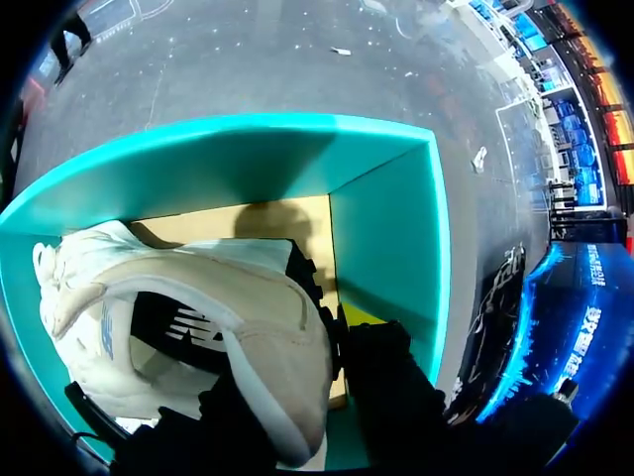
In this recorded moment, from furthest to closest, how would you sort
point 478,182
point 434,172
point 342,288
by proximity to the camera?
1. point 478,182
2. point 342,288
3. point 434,172

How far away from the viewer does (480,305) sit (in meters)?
1.528

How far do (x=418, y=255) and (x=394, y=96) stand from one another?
1527 mm

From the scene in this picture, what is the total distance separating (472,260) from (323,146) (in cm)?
35.8

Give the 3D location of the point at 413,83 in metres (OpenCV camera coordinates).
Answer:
(0.737, -1.158, 1.276)

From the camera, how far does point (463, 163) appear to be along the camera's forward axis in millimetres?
294

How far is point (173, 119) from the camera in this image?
79.2 centimetres

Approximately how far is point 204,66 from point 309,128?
1376 mm

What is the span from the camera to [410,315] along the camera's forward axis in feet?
0.338

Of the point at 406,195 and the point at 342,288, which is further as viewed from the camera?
the point at 342,288

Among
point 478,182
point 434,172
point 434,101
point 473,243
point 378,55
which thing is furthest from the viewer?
point 478,182

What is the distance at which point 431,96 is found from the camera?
1336mm

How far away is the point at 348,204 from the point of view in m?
0.168

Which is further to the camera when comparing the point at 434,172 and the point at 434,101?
the point at 434,101

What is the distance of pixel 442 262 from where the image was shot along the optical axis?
0.082m

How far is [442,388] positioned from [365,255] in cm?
42.5

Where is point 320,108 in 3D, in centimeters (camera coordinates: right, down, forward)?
(-0.7, -66.7, 104.0)

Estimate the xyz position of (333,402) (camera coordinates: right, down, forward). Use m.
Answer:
(0.016, 0.236, 0.213)

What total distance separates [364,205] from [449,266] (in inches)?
2.92

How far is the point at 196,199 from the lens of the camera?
0.130 meters

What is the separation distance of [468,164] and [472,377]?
9.245ft

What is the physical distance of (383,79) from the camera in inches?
46.59

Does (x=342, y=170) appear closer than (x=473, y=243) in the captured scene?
Yes
